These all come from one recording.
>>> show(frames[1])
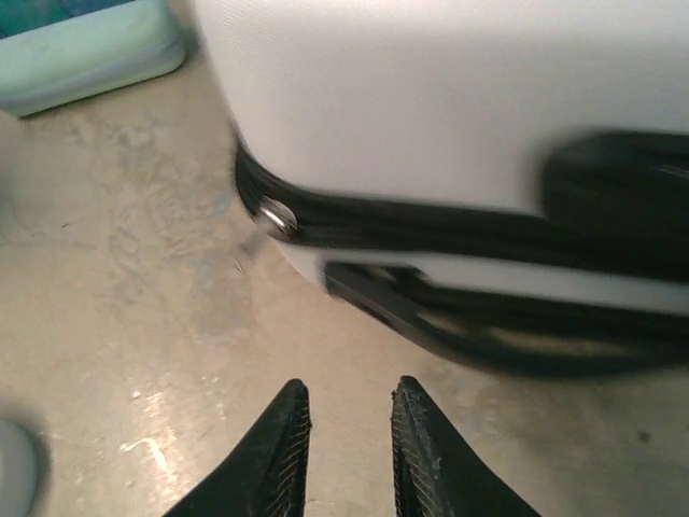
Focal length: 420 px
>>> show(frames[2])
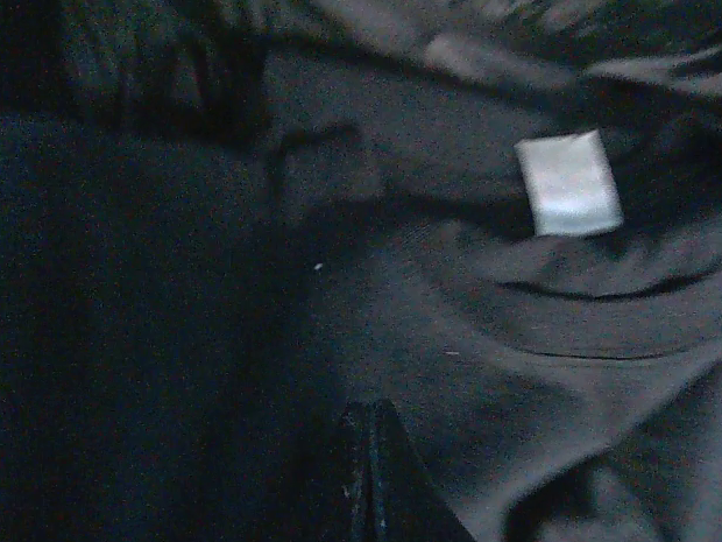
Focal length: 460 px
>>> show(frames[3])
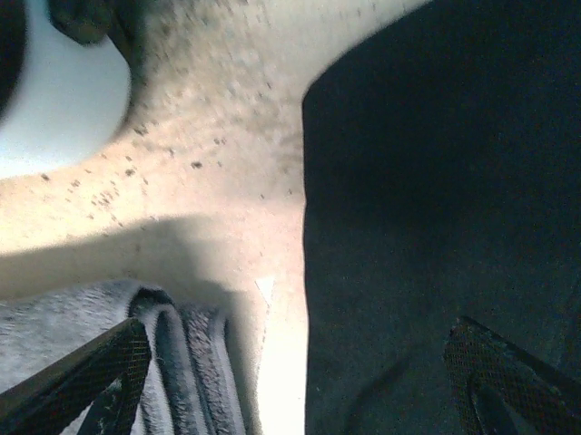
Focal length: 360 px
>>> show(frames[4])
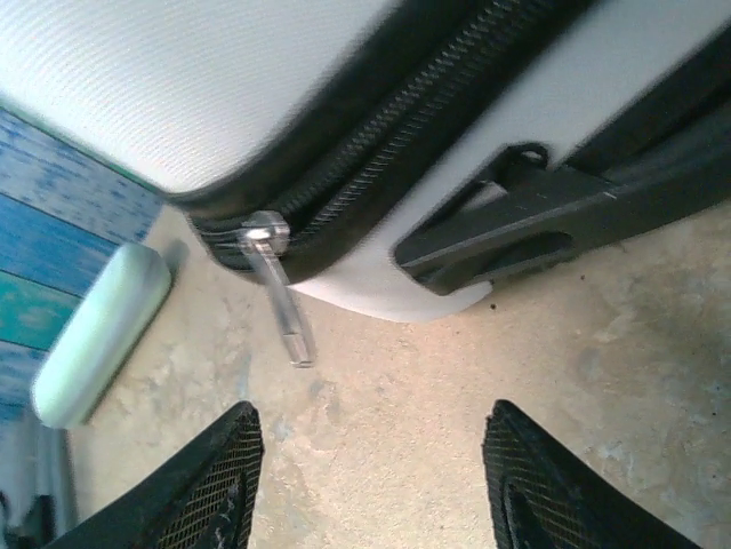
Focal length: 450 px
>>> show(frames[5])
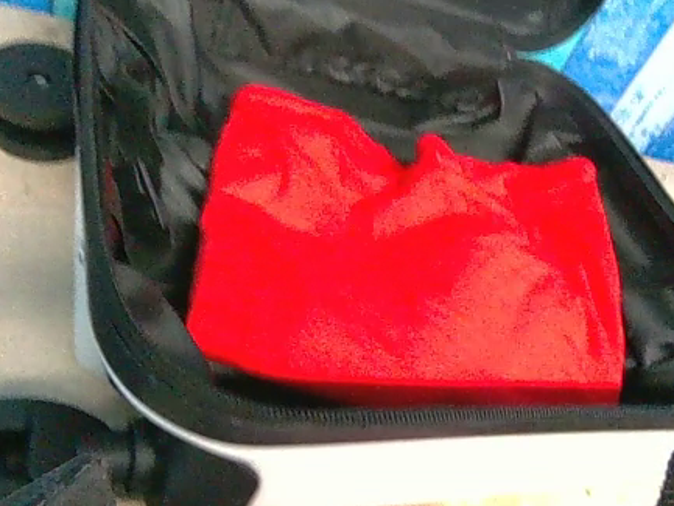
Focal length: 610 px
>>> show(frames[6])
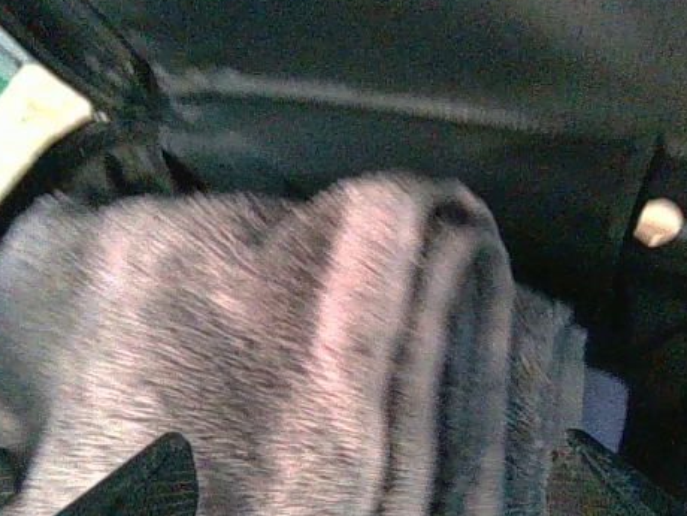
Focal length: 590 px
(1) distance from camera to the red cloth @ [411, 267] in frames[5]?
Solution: 32.8 cm
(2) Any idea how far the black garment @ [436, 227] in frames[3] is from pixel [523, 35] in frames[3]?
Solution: 9.5 cm
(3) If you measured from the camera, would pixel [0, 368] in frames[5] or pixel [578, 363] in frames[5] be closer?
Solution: pixel [0, 368] in frames[5]
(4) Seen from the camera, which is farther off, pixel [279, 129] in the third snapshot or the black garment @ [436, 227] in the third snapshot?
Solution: pixel [279, 129] in the third snapshot
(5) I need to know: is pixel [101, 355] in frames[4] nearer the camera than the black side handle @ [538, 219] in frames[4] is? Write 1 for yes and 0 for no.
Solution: 0
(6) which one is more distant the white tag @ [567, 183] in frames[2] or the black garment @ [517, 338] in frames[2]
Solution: the white tag
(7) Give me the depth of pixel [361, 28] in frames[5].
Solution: 42.5 cm
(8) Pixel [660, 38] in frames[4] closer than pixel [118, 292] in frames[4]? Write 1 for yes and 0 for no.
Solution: 1
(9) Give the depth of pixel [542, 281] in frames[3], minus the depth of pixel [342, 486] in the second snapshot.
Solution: 9.4 cm
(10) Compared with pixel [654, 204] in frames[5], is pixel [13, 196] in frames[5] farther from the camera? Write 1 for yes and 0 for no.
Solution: 0
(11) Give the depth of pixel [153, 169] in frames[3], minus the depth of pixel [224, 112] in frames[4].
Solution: 11.5 cm
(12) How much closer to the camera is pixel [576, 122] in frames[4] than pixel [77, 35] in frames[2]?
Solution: 2.1 cm
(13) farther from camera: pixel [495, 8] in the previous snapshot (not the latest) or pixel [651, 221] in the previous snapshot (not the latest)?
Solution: pixel [495, 8] in the previous snapshot (not the latest)
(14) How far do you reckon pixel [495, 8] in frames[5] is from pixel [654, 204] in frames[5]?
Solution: 19.7 cm
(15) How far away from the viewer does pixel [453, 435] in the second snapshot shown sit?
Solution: 14.4 cm
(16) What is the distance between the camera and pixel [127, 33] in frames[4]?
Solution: 8.4 cm
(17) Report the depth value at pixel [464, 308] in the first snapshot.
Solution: 21.4 cm
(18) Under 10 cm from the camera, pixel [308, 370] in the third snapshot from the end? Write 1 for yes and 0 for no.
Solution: 0
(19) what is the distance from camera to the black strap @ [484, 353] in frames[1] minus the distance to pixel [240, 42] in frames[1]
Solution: 8.5 cm
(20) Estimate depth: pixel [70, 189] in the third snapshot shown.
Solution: 22.2 cm
